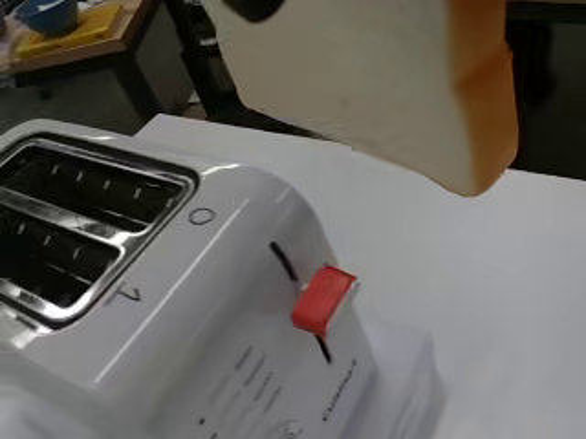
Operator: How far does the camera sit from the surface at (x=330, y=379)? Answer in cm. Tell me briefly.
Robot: Its depth is about 32.9 centimeters.
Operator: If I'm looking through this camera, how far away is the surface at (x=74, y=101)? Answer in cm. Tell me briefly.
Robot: Looks like 211.0 centimeters.
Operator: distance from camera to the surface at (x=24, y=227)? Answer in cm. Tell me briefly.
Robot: The camera is 31.5 centimeters from the surface at (x=24, y=227).
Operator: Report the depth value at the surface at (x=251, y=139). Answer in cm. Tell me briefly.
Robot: Looks like 72.5 centimeters.
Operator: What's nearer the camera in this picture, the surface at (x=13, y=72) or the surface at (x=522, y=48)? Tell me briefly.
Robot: Looks like the surface at (x=13, y=72).
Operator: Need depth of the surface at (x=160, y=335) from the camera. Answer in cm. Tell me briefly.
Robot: Approximately 23.1 centimeters.
